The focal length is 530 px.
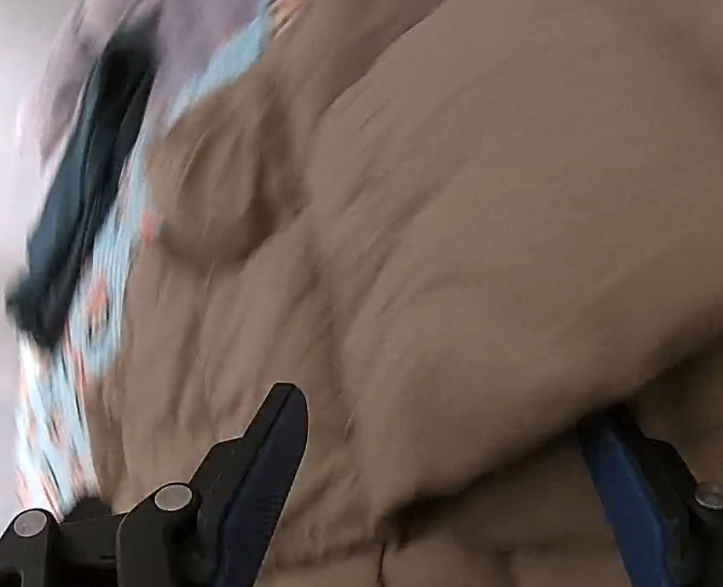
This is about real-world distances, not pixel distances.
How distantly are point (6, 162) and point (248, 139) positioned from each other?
185.2 cm

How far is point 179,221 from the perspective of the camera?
0.271 metres

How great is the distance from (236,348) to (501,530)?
0.142 meters

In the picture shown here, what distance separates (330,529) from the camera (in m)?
0.187

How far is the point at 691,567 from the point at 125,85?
2.139ft

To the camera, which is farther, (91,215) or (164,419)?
(91,215)

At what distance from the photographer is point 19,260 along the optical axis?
149.7 centimetres

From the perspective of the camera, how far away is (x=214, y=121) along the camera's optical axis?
265 mm

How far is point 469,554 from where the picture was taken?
0.153m

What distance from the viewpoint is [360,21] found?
189 mm

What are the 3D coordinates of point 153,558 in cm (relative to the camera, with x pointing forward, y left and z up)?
(6.6, 3.2, -3.9)

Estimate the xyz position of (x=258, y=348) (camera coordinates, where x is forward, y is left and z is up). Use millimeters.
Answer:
(223, 45, -24)

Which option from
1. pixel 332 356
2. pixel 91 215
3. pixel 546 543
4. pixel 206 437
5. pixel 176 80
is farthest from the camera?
pixel 91 215

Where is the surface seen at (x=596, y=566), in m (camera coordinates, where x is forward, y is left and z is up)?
(0.120, -0.061, -0.077)

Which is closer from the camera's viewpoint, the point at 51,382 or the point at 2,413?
the point at 51,382

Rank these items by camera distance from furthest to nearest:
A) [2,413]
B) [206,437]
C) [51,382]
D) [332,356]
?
[2,413] → [51,382] → [206,437] → [332,356]

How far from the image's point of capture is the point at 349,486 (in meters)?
0.184

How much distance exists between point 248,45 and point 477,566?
37.4 centimetres

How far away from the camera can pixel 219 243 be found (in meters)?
0.260

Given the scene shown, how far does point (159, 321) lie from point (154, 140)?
0.387ft

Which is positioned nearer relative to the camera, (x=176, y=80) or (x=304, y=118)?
(x=304, y=118)

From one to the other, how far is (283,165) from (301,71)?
4.4cm

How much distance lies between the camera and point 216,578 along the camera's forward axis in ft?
0.224
